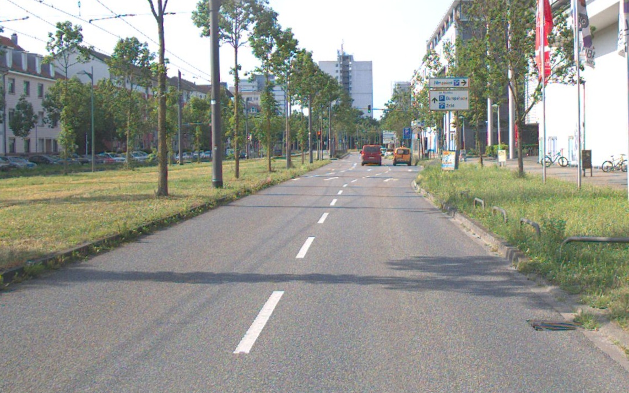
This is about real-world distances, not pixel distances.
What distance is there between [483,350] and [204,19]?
31306mm

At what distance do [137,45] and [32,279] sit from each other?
54.3m

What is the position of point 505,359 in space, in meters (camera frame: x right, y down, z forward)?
(1.43, 1.17, 6.64)

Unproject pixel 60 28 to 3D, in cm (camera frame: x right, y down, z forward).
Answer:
(-1375, -870, 4928)

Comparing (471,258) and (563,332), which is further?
(471,258)

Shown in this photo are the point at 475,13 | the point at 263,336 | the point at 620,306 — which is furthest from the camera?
the point at 475,13

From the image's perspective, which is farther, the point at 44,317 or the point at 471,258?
the point at 471,258

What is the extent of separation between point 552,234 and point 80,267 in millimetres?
6774

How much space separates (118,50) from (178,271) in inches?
2102

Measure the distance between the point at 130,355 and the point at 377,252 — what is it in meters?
7.15

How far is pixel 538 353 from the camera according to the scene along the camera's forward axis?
22.2ft

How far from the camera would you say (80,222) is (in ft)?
55.3

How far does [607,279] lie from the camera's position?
9725 millimetres

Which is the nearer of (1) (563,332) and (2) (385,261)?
(1) (563,332)

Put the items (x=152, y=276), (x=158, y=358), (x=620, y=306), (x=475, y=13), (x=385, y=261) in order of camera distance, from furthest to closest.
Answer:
(x=475, y=13), (x=385, y=261), (x=152, y=276), (x=620, y=306), (x=158, y=358)

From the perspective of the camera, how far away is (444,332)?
764 cm

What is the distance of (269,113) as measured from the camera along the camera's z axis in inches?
1965

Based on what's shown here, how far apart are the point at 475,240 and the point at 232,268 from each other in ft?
17.7

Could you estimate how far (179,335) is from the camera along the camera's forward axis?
24.9 ft

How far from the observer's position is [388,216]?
68.8 feet

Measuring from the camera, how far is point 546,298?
9.37 metres

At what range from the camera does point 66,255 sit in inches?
476

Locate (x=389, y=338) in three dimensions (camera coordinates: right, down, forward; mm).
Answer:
(621, 1112, 7362)
